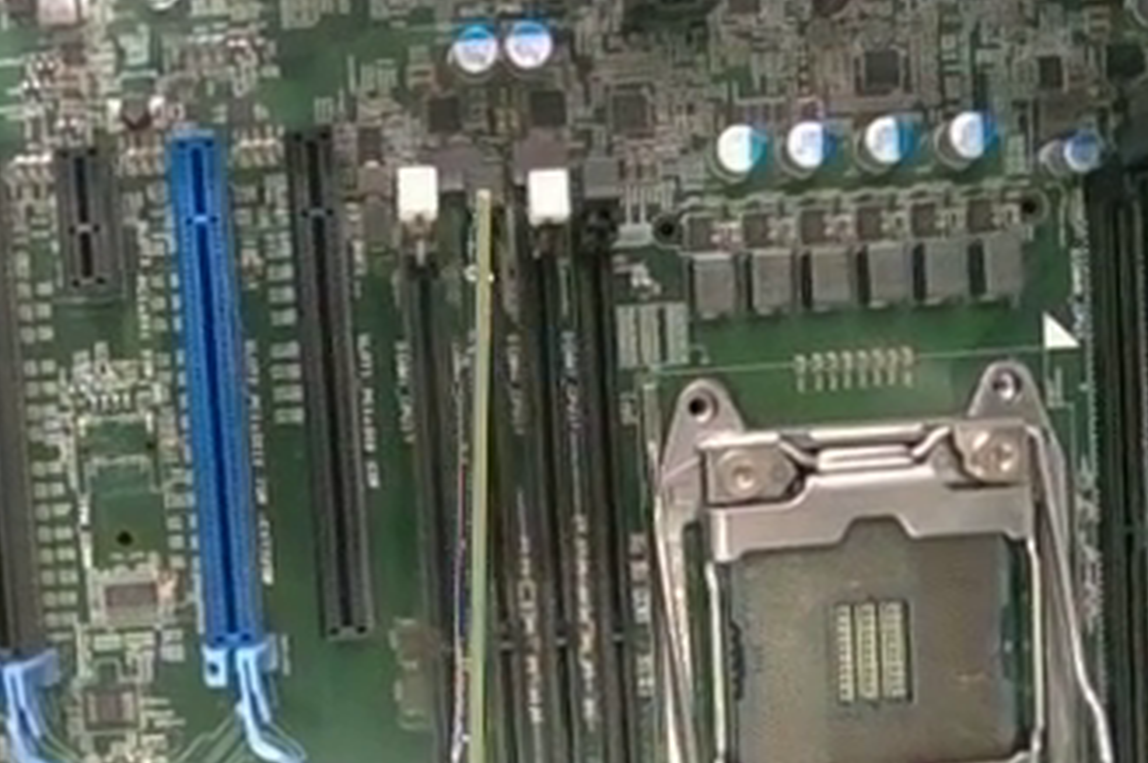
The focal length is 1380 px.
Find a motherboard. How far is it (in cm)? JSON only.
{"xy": [47, 372], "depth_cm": 25.2}
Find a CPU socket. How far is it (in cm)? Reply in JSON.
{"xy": [880, 684], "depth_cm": 25.3}
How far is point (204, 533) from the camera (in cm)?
24.6
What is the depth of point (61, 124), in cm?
24.9
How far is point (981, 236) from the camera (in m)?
0.247
